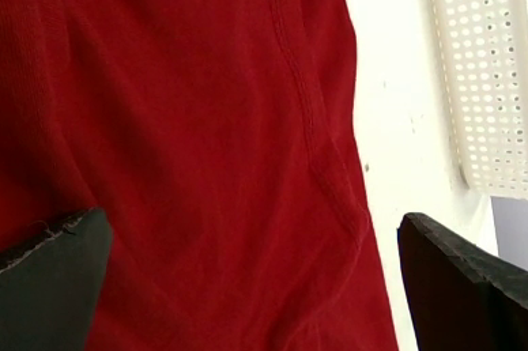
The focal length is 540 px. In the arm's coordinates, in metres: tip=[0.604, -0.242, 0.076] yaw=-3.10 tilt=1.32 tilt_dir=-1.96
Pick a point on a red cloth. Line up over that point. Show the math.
Red cloth: at (76, 36)
Spot straight below the gripper: (158, 227)
Offset right in the image ≈ -0.038 m
Offset up in the image ≈ 0.049 m
Image right, in the arm's axes = (cos(yaw), sin(yaw)) = (cos(-3.10), sin(-3.10)) = (-0.999, -0.042)
Image up, in the arm's axes = (-sin(yaw), cos(yaw)) = (0.042, -0.999)
Move = offset right · image right + offset up · image up = -0.038 · (-0.999, -0.042) + 0.049 · (0.042, -0.999) = (0.040, -0.047) m
Target = tip + move = (0.604, -0.242) + (0.040, -0.047) = (0.644, -0.289) m
Distance to move = √(0.040² + (-0.047)²) = 0.062 m
Lined up already (within 0.02 m)? 0.062 ≥ 0.02, so no
